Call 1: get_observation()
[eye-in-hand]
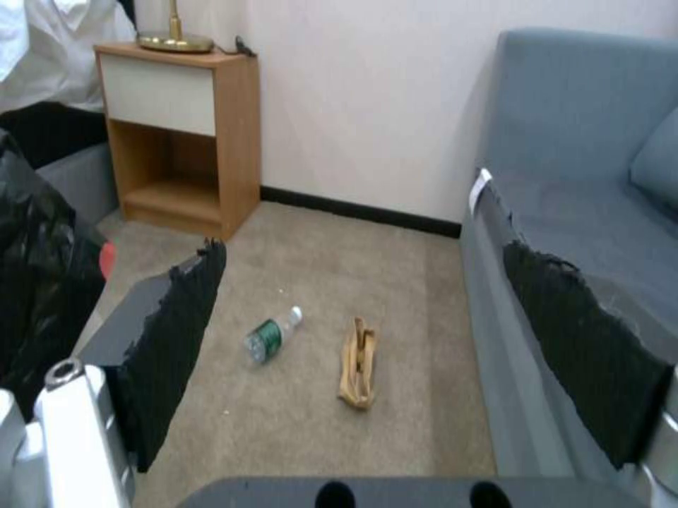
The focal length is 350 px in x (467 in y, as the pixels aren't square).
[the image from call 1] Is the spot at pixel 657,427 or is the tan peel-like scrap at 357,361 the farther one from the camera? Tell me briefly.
The tan peel-like scrap at 357,361.
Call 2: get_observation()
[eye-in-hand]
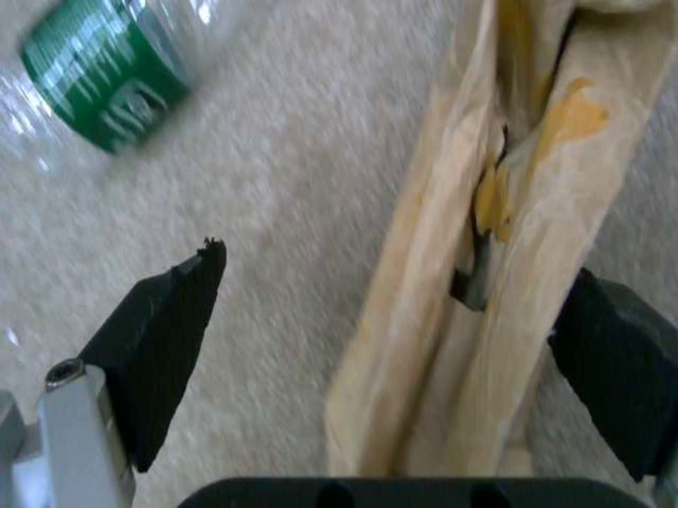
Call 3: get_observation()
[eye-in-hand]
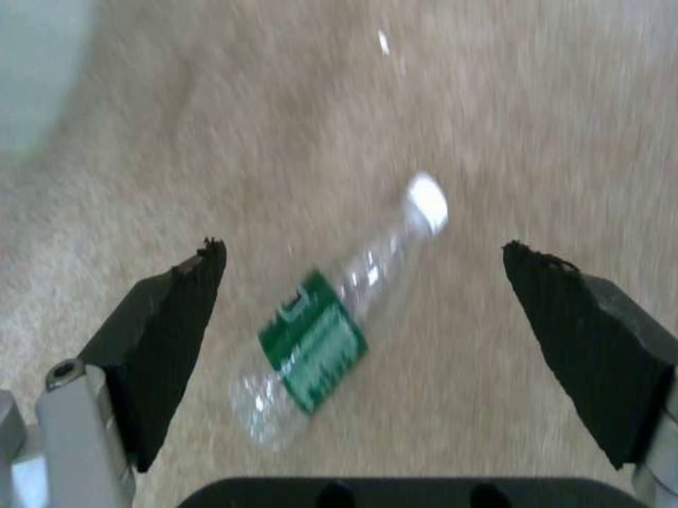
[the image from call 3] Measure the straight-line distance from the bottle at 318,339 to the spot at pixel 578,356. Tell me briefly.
Best guess: 15.1 centimeters.
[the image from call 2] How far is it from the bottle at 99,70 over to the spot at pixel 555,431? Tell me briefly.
My estimate is 25.0 centimeters.
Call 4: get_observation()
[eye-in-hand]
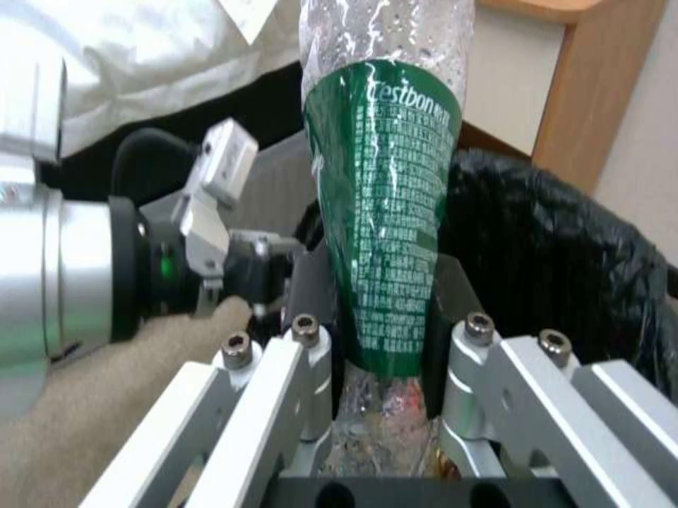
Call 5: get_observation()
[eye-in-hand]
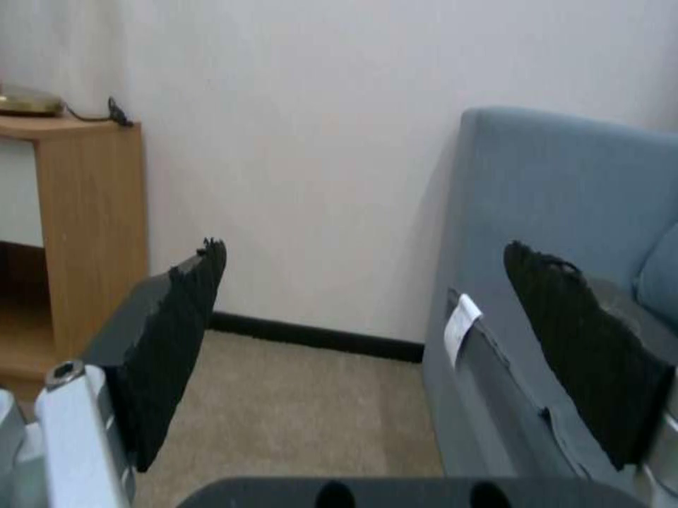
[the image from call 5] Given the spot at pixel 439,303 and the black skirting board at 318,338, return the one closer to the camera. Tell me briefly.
That's the spot at pixel 439,303.
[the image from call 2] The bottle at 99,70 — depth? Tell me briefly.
Around 18.0 centimeters.
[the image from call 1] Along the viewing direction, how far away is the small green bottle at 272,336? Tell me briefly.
I'd estimate 80.5 centimeters.
